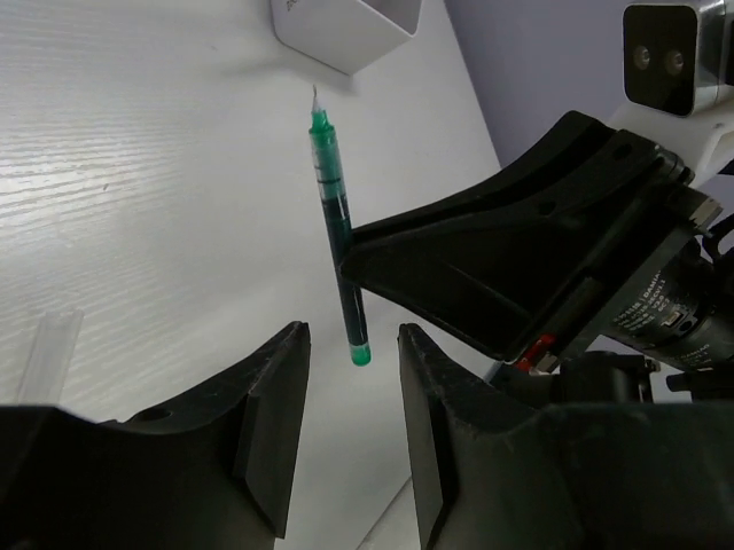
Question: How far ahead along the tool axis is the green pen at pixel x=325, y=146 from the TCP, in millimeters? A rough figure will do.
Answer: 51

Question: Would moving the gripper 100 millimeters in its pointing direction leave it still before the white box at pixel x=348, y=34?
Answer: Yep.

Question: Give me the side offset to the green pen at pixel x=325, y=146, measured from the fingertips. Give it in millimeters. A rough figure will do. Positive means left.
Answer: 9

Question: Give the horizontal offset in the image from the fingertips to the white box at pixel x=348, y=34. Give it in millimeters. A rough figure will do. Use signs: + is left.
Answer: 10

